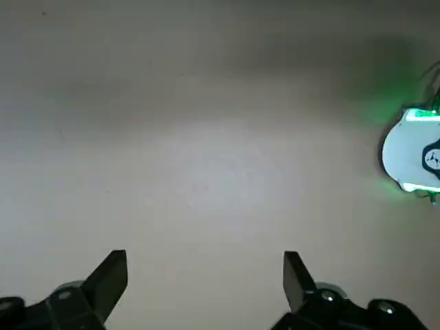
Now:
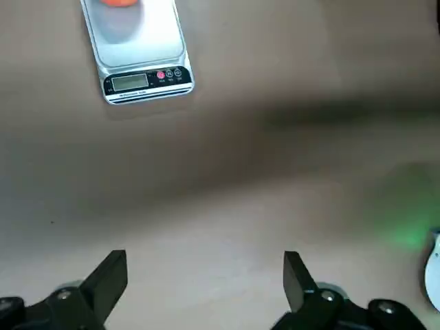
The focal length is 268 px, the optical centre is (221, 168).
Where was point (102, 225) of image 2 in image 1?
[93, 28]
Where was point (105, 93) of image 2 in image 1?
out of view
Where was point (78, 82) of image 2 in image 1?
out of view
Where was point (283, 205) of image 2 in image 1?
[268, 47]
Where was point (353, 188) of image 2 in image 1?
[339, 47]
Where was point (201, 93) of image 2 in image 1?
out of view
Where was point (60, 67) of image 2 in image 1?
out of view
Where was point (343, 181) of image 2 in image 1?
[330, 38]
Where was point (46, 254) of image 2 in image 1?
[38, 43]
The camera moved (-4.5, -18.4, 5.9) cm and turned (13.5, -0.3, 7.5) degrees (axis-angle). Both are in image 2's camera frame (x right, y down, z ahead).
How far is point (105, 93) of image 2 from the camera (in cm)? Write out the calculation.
Match in image 1: out of view, so can't triangulate
Estimated depth ≈ 41.7 cm
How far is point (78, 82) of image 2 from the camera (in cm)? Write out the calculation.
Match in image 1: out of view, so can't triangulate
Estimated depth ≈ 42.8 cm
